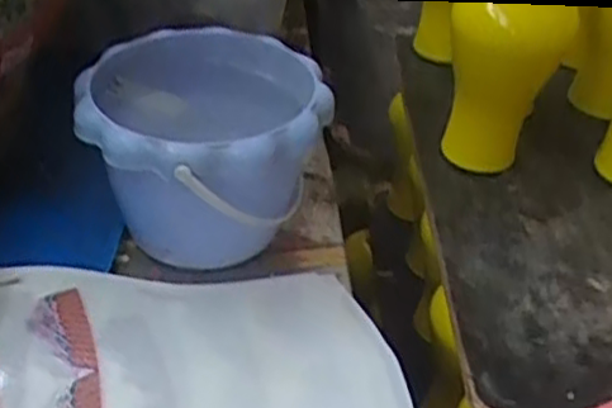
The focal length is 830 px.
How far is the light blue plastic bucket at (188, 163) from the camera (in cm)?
54.0
